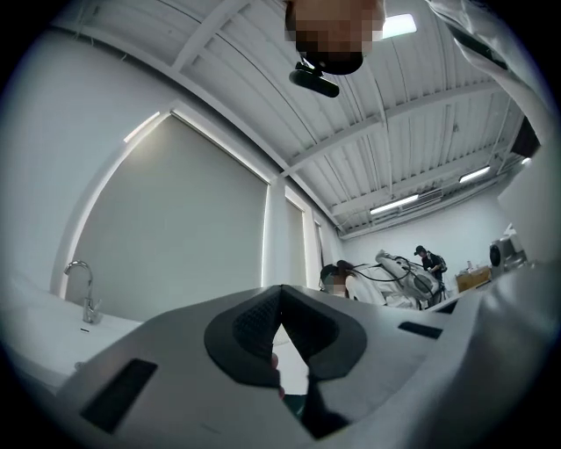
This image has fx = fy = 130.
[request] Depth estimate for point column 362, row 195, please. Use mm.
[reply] Roughly 2595 mm.
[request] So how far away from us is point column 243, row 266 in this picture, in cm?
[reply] Point column 243, row 266 sits about 118.3 cm away.
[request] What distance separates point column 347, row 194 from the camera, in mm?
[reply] 2586 mm from the camera.
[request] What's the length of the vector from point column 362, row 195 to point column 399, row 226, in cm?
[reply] roughly 161.1 cm
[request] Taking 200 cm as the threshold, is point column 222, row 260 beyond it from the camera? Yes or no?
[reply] No
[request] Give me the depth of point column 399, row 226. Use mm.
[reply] Depth: 2866 mm.
